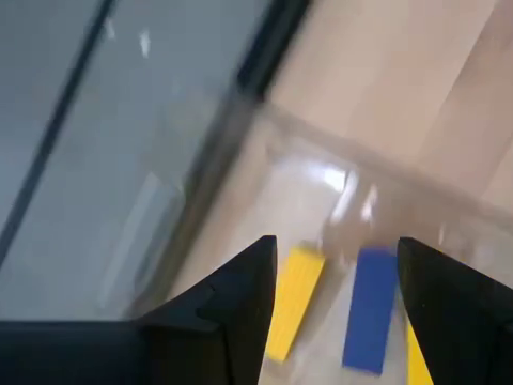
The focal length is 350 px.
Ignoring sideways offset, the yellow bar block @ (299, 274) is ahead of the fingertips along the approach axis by 95 mm.
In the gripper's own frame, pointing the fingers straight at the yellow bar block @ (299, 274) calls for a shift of 16 mm left and 68 mm down.
